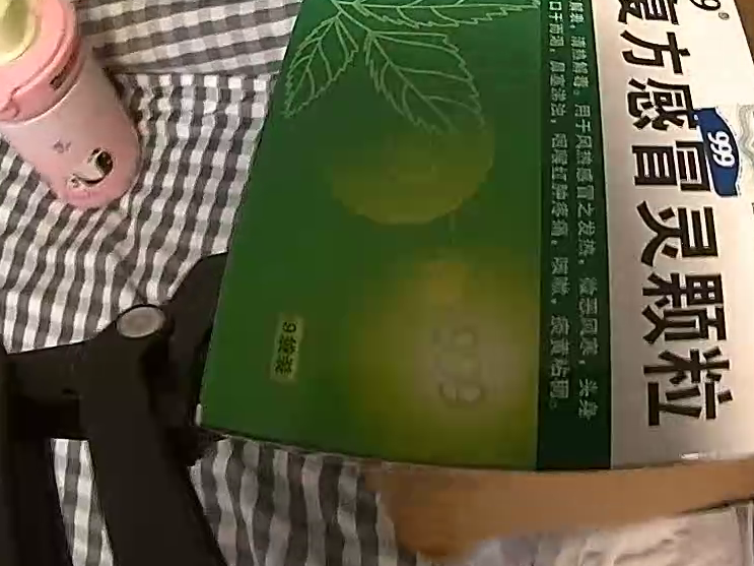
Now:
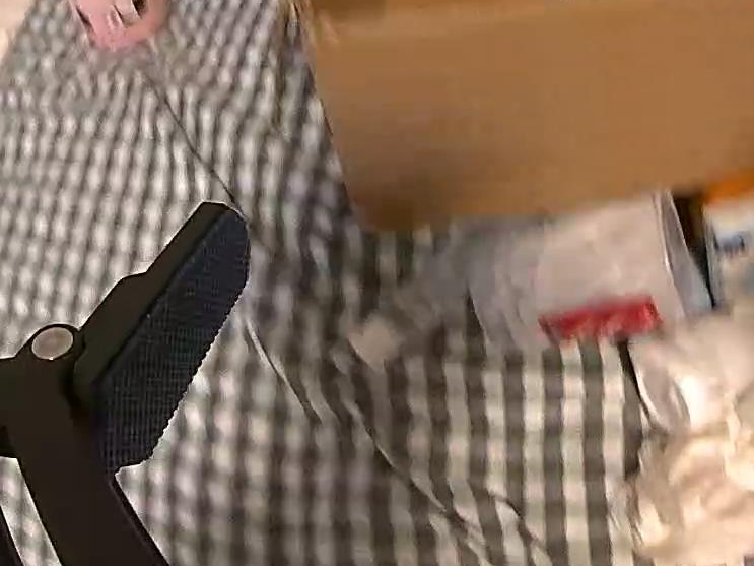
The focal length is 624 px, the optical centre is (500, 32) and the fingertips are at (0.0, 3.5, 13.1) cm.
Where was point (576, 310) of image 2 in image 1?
out of view
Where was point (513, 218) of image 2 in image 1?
[570, 525]
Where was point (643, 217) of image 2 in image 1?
[725, 540]
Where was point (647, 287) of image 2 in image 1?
out of view
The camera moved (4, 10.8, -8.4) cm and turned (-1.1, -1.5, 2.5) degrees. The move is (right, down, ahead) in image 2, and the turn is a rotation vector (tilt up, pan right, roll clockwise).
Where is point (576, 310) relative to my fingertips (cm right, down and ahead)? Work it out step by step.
Same point in image 1: out of view, so can't triangulate
Depth by eye ~ 23.7 cm
Right of the camera ~ 3.1 cm
Down from the camera ~ 11.4 cm
Offset = (right, down, depth) - fingertips = (3.1, 11.4, 23.7) - (0.0, 3.5, 13.1) = (3.1, 7.9, 10.6) cm
Between the fingers? no
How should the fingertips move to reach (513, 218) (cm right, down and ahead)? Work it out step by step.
Same point in image 1: (570, 525)
Lens distortion: too large to triangulate
Depth by eye ~ 28.9 cm
Right of the camera ~ 0.6 cm
Down from the camera ~ 8.9 cm
Offset = (right, down, depth) - fingertips = (0.6, 8.9, 28.9) - (0.0, 3.5, 13.1) = (0.6, 5.4, 15.8) cm
Between the fingers? no
